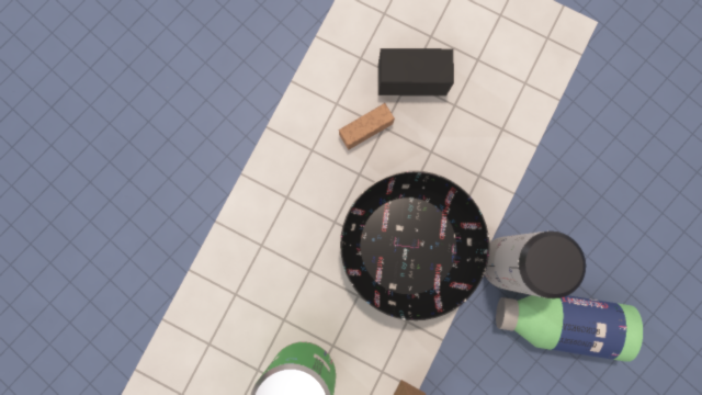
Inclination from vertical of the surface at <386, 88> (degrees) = 1
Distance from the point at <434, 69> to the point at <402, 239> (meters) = 0.17
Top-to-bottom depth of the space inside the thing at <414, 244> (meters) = 0.06
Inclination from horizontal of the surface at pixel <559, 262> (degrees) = 0
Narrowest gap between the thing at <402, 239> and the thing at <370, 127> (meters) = 0.05
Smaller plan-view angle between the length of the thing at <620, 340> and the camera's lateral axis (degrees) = 9
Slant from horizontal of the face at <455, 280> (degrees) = 59
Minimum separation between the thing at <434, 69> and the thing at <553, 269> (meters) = 0.16
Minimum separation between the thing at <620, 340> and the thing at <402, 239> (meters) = 0.03
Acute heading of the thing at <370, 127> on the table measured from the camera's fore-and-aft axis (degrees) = 59
